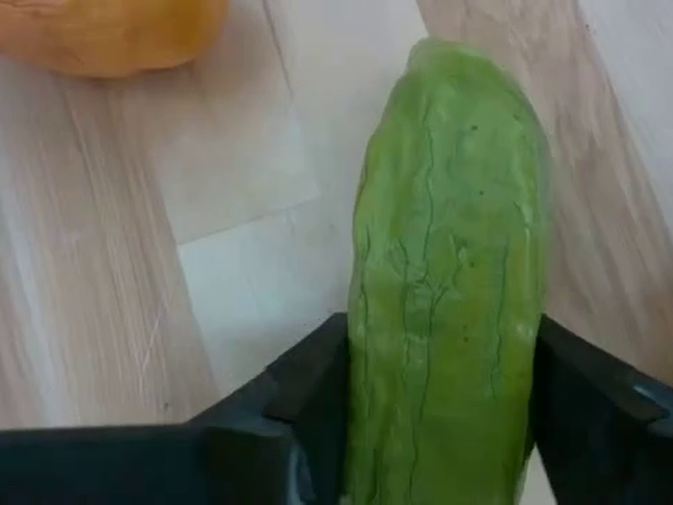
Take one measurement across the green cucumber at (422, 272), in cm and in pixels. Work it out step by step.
Physical size ≈ 3.7 cm
Edges: (353, 269), (545, 279)
Apparent size = √((545 - 353)² + (279 - 269)²) = 192 px
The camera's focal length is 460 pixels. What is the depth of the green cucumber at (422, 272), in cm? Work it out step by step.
Distance = focal length × physical size / apparent size = 460 × 3.7 / 192 = 8.9 cm
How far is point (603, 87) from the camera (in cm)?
13.2
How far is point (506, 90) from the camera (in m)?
0.09
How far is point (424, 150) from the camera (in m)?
0.09
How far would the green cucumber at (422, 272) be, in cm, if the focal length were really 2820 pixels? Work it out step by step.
Distance = focal length × physical size / apparent size = 2820 × 3.7 / 192 = 54.3 cm
